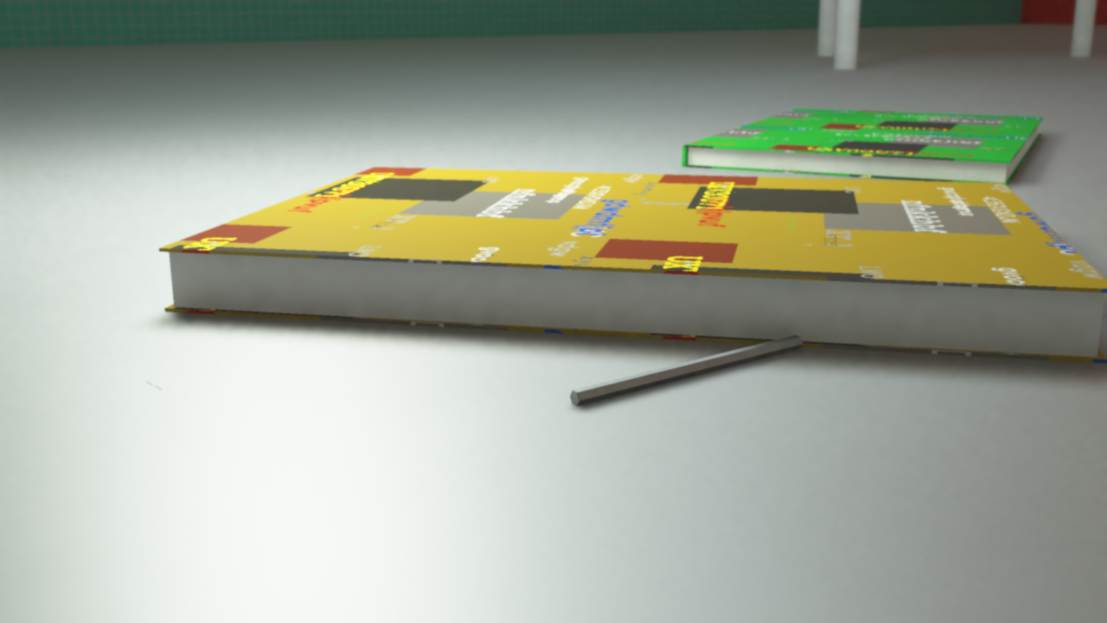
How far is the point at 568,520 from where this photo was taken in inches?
7.42

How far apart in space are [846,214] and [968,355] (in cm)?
9.4

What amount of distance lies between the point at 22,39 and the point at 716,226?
7.806ft

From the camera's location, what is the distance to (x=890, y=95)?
1.04m

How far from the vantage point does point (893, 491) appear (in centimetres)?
19.9

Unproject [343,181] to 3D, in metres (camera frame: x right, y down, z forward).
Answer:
(-0.078, -0.049, 0.430)

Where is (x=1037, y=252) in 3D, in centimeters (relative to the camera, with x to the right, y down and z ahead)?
(12.7, -1.6, 30.3)

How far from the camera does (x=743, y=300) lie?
28.4 centimetres

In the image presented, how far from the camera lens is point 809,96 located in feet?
3.40

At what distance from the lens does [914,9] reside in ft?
12.99

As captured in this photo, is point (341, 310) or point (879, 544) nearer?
point (879, 544)

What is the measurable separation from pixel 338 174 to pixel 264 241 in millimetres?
259

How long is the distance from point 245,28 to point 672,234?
2.49 meters

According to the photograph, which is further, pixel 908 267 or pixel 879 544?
pixel 908 267

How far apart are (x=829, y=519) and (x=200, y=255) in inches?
7.65

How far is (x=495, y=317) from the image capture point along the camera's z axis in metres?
0.30

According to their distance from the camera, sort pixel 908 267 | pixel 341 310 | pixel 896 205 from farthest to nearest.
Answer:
pixel 896 205 → pixel 341 310 → pixel 908 267

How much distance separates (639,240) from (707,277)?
40mm

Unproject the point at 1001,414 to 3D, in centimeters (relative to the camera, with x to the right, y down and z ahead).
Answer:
(9.2, 2.1, 23.6)

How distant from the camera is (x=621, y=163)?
61.0 cm

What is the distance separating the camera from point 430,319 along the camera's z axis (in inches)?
11.94

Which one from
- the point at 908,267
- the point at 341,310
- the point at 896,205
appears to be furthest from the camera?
the point at 896,205
